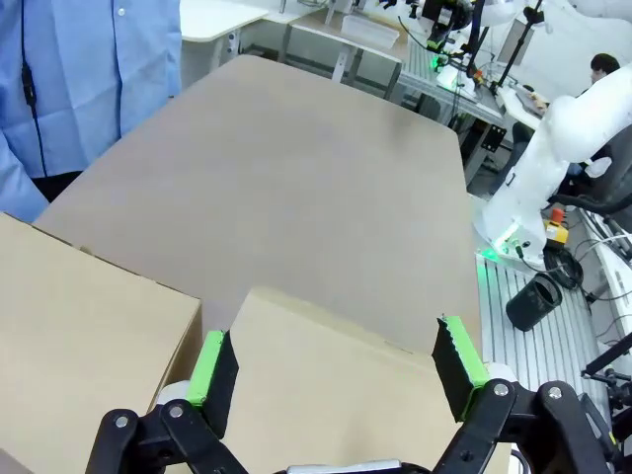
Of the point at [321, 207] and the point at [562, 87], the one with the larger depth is the point at [562, 87].
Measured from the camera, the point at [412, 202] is 516mm away.
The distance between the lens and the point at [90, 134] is 495mm.
